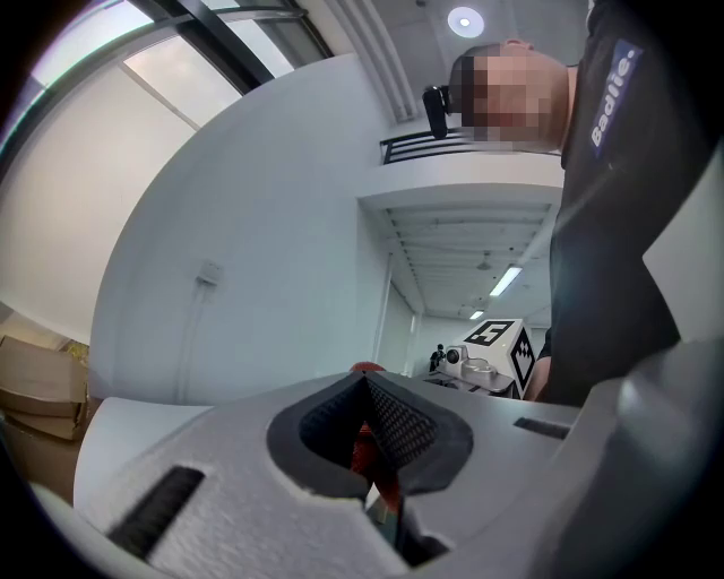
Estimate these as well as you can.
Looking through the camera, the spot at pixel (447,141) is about 1.52 m away.
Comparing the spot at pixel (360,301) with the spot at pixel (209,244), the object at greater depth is the spot at pixel (360,301).
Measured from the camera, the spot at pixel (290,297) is 0.92 m away.
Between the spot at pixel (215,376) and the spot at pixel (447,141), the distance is 2.80 m.
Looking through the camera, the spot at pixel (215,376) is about 0.52 m away.
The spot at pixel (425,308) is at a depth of 4.36 m.
